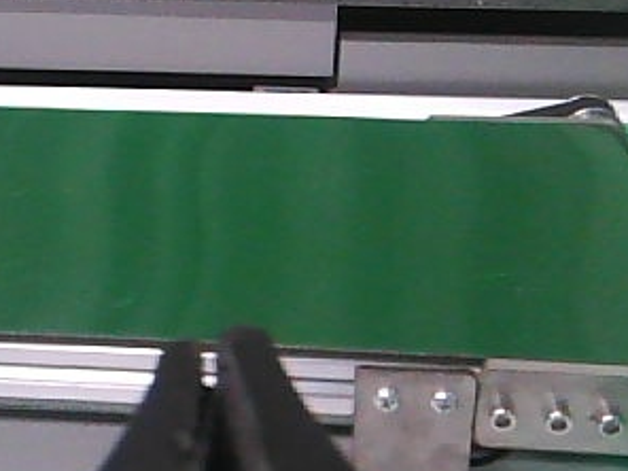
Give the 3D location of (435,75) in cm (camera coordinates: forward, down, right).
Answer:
(61.4, -9.4, 7.1)

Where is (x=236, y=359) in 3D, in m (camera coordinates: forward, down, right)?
(0.107, 0.012, -0.008)

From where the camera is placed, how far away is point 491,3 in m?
0.570

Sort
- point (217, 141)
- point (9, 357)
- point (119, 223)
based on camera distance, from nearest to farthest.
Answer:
point (9, 357)
point (119, 223)
point (217, 141)

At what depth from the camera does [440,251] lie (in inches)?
13.64

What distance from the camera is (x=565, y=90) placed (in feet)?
2.026

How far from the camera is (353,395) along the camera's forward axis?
0.307 m

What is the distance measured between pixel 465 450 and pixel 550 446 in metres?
0.023

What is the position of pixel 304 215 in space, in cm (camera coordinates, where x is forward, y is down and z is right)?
(36.1, -0.7, -0.3)

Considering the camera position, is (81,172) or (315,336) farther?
(81,172)

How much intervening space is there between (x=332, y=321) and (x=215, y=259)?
47 mm

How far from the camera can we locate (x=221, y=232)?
350 mm

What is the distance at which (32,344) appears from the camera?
30.0 centimetres

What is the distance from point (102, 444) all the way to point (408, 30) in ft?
1.094

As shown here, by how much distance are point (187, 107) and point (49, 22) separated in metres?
0.096

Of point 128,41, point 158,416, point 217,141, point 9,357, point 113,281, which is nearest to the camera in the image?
point 158,416

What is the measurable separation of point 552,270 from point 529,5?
0.890ft

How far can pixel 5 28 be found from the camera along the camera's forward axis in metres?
0.592

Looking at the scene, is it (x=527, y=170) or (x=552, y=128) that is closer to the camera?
(x=527, y=170)

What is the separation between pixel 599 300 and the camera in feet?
1.072

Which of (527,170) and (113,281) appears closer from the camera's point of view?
(113,281)

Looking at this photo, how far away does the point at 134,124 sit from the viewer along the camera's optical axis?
413 mm

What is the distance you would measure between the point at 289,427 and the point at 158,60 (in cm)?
53.3
